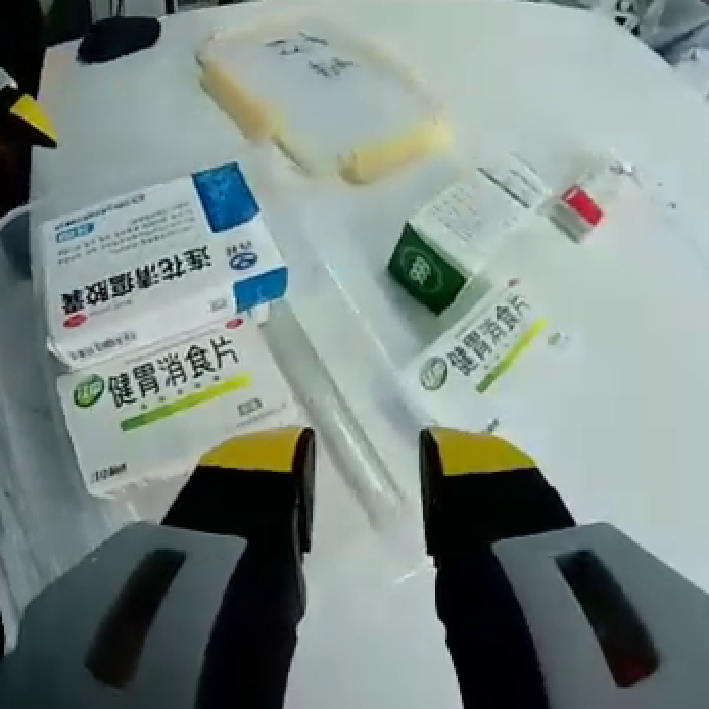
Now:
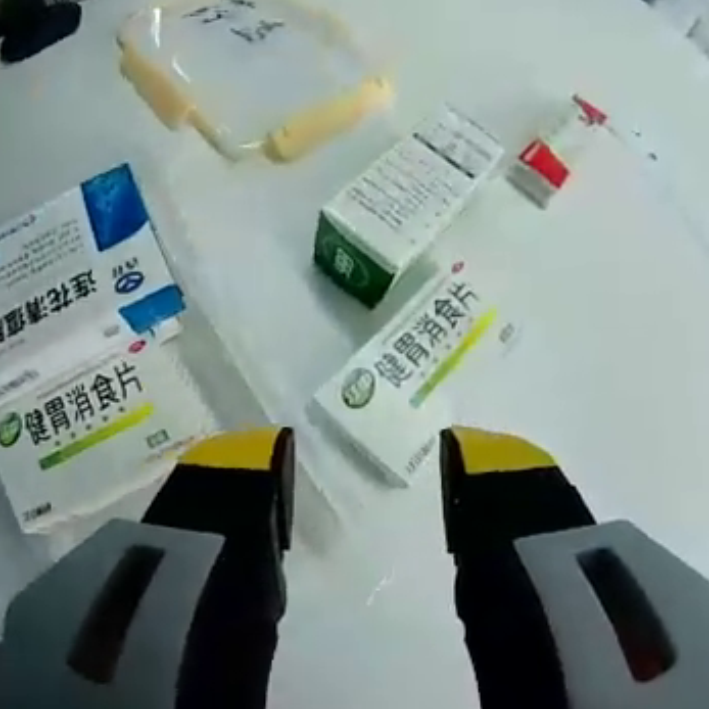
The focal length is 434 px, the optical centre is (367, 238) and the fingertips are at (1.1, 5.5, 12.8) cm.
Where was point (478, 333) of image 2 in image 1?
[531, 337]
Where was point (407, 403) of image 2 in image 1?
[474, 389]
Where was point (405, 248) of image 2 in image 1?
[476, 259]
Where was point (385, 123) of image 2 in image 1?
[445, 158]
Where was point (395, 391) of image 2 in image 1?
[464, 378]
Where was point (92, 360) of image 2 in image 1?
[192, 331]
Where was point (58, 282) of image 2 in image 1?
[170, 254]
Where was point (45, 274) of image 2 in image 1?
[157, 246]
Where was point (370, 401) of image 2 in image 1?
[443, 385]
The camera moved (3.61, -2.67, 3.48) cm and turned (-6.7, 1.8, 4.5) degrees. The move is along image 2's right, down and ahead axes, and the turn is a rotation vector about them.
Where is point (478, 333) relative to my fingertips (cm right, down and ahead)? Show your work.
Same point in image 1: (531, 337)
Lens distortion: small
Without the rotation = (531, 337) rotated by (6.7, -1.8, -4.5) degrees = (518, 272)
Shift in y = 272 - 333 = -61 px
Pixels from centre = 272 - 238 = 34 px
Depth = (focal length · move down - pixels from centre · move ahead) / shift = (434 · (-2.67) - 34 · 3.48) / (-61) = (-1158.78 - 118.32) / (-61) = -1277.1 / (-61) = 20.9 cm
Right of the camera ≈ 5.6 cm
Down from the camera ≈ 4.8 cm
Offset = (right, down, depth) - fingertips = (5.6, 4.8, 20.9) - (1.1, 5.5, 12.8) = (4.5, -0.7, 8.1) cm
Between the fingers? no
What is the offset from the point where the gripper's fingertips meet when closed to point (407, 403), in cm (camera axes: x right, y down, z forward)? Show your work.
Same point in image 1: (474, 389)
Lens distortion: small
Without the rotation = (474, 389) rotated by (6.7, -1.8, -4.5) degrees = (466, 325)
Shift in y = 325 - 403 = -78 px
Pixels from centre = 325 - 238 = 87 px
Depth = (focal length · move down - pixels from centre · move ahead) / shift = (434 · (-2.67) - 87 · 3.48) / (-78) = (-1158.78 - 302.76) / (-78) = -1461.54 / (-78) = 18.7 cm
Right of the camera ≈ 1.8 cm
Down from the camera ≈ 7.5 cm
Offset = (right, down, depth) - fingertips = (1.8, 7.5, 18.7) - (1.1, 5.5, 12.8) = (0.7, 2.0, 5.9) cm
Between the fingers? no
